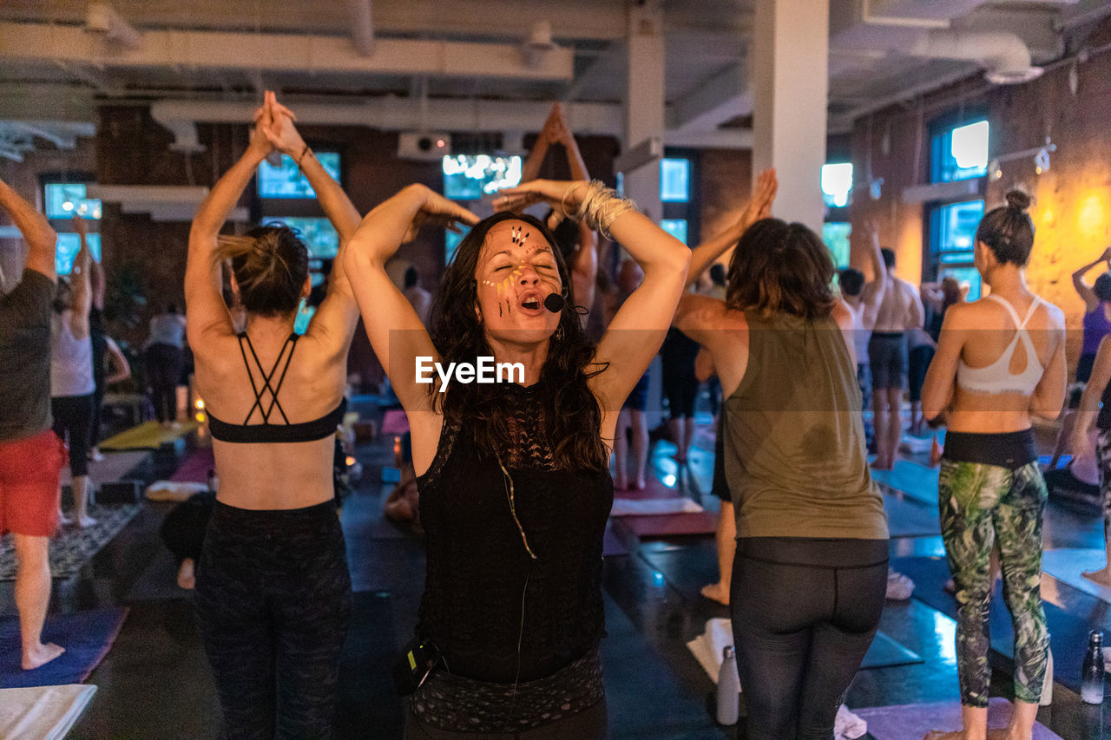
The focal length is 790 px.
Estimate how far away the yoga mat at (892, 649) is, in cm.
331.6
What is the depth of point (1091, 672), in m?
2.812
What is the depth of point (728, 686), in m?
2.773
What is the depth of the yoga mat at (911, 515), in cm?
541.8
